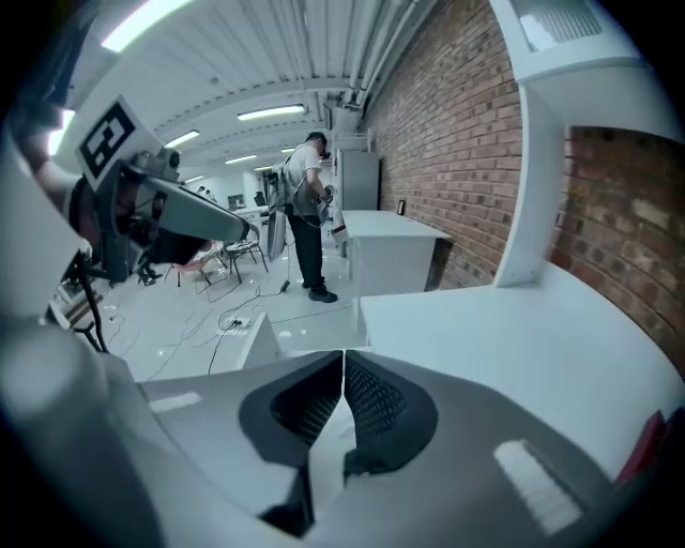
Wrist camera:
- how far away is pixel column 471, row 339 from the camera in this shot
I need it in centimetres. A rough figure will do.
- 21 centimeters
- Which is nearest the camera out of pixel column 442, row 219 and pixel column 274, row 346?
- pixel column 274, row 346
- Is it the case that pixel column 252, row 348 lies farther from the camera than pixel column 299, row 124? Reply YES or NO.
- NO
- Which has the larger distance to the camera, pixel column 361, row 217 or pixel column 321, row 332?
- pixel column 361, row 217
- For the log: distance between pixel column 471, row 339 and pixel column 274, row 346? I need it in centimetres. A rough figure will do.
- 38 centimeters
